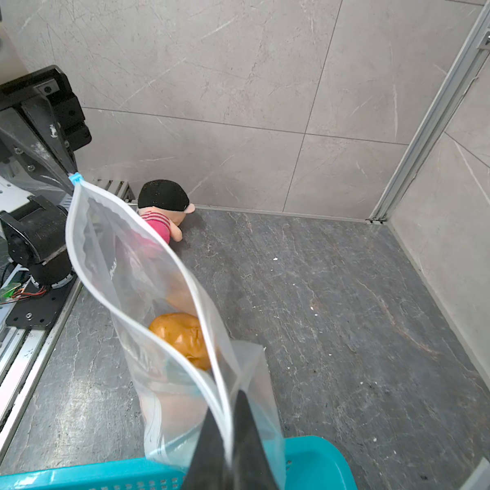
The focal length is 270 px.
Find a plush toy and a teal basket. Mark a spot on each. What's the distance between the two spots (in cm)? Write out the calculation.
Plush toy: pixel (165, 205), depth ≈ 57.8 cm
Teal basket: pixel (317, 468), depth ≈ 27.8 cm
Difference across the image ≈ 37.0 cm
Depth difference = 57.8 - 27.8 = 30.0 cm
Total distance = sqrt(difference across the image^2 + depth difference^2) = sqrt(37.0^2 + 30.0^2) = 47.6 cm
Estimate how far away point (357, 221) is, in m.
0.729
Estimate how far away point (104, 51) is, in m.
0.556
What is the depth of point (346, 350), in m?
0.465
